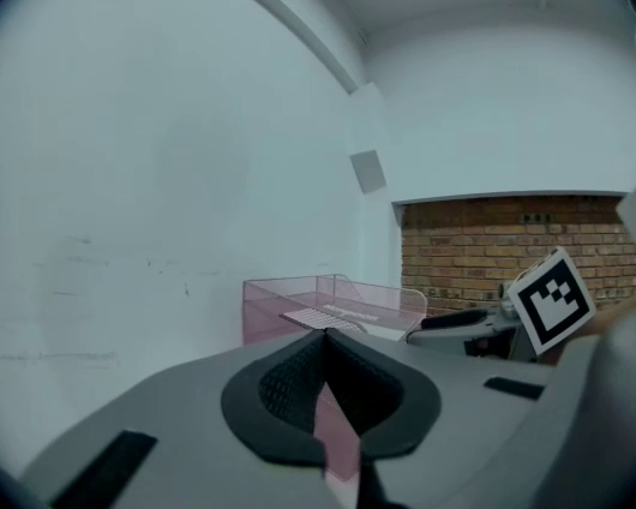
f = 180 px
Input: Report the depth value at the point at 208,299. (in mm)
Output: Looks like 356 millimeters.
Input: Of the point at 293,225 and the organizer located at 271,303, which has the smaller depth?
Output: The organizer located at 271,303 is nearer the lens.
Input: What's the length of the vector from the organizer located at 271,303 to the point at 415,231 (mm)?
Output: 946 millimeters
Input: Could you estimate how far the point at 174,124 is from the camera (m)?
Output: Maybe 0.267 meters.
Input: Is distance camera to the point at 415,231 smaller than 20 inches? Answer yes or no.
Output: no
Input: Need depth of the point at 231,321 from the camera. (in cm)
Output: I'd estimate 39.6 centimeters.
